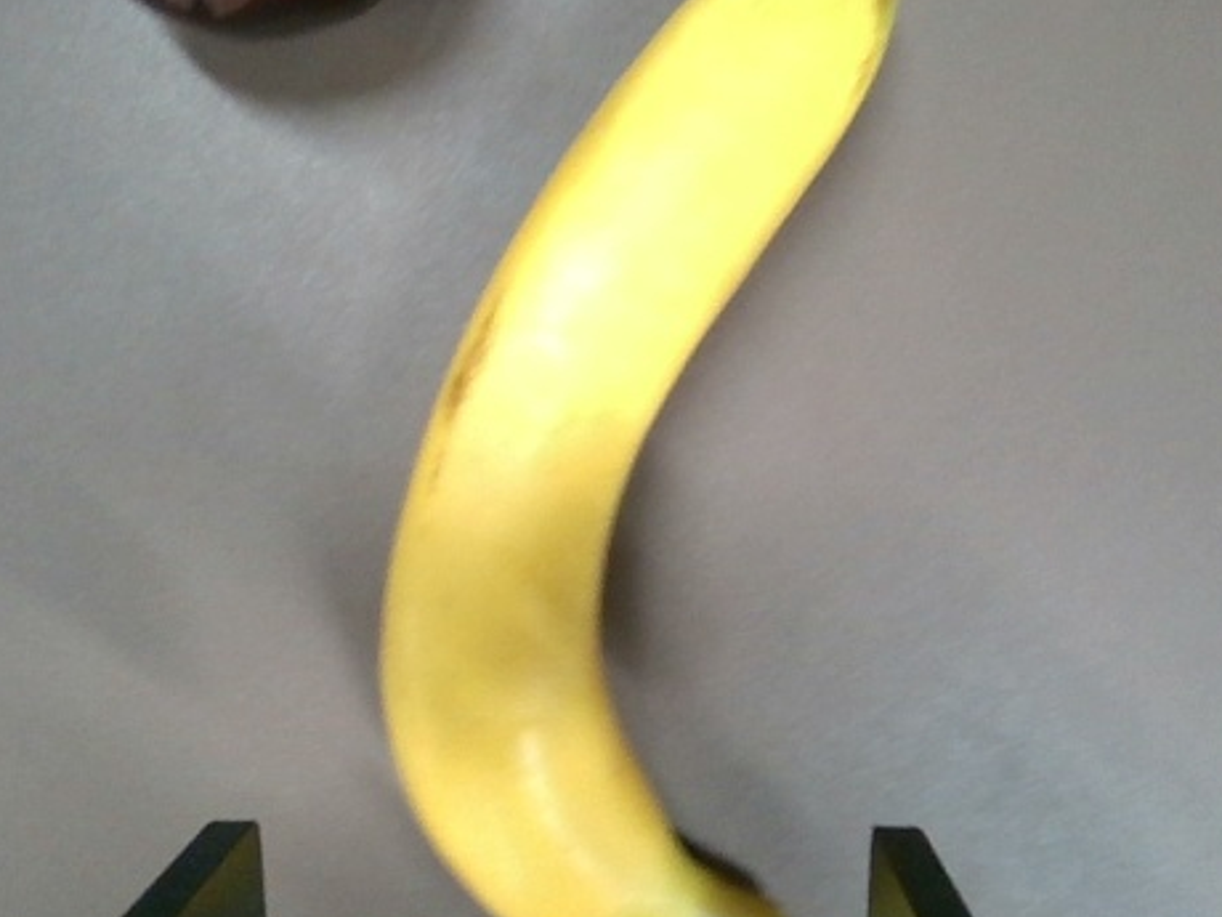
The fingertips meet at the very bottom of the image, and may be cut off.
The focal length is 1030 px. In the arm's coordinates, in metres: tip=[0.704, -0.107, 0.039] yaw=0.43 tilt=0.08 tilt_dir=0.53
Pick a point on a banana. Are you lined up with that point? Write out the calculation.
Banana: at (723, 118)
Spot straight below the gripper: (564, 852)
Gap right in the picture ≈ 0.028 m
Gap up in the picture ≈ 0.120 m
Picture right, in the arm's axes = (cos(yaw), sin(yaw)) = (cos(0.43), sin(0.43)) = (0.909, 0.417)
Picture up, in the arm's axes = (-sin(yaw), cos(yaw)) = (-0.417, 0.909)
Move = gap right × picture right + gap up × picture up = 0.028 × (0.909, 0.417) + 0.120 × (-0.417, 0.909) = (-0.025, 0.121) m
New position = tip + move = (0.704, -0.107) + (-0.025, 0.121) = (0.679, 0.014) m
Distance to move = √((-0.025)² + 0.121²) = 0.124 m
Lined up (within 0.02 m)? 0.124 ≥ 0.02, so no
